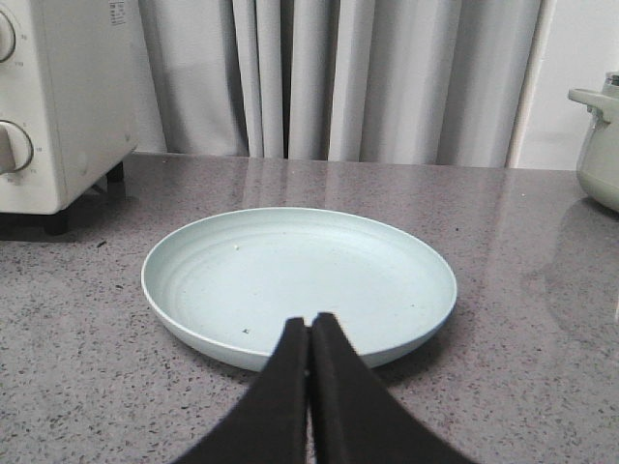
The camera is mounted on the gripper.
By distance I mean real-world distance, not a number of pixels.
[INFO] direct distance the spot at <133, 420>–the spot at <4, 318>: 0.12 m
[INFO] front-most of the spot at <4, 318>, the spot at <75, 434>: the spot at <75, 434>
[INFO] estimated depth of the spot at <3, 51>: 0.31 m
